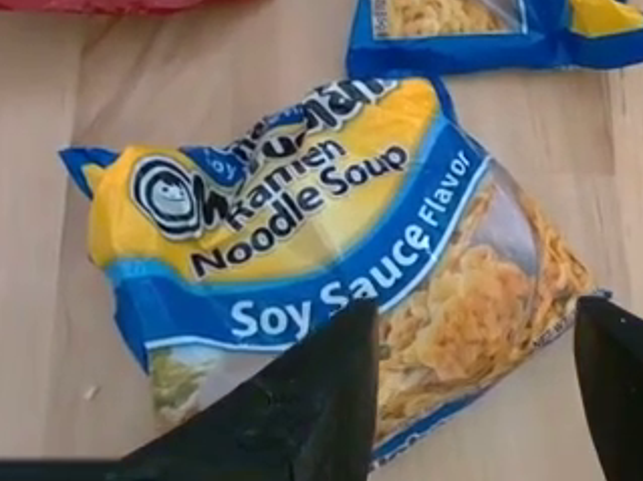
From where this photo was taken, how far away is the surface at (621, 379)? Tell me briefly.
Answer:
Maybe 0.083 m.
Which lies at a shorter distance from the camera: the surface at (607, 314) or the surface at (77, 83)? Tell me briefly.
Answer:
the surface at (607, 314)
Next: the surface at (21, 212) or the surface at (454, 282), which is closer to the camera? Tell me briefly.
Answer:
That's the surface at (454, 282).
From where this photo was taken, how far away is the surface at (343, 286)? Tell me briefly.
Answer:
Roughly 0.161 m.
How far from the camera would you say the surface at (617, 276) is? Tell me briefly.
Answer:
About 0.218 m.
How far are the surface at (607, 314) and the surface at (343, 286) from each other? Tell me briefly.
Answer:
It comes to 0.078 m.
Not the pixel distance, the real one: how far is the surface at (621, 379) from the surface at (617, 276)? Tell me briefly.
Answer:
That's roughly 0.150 m.
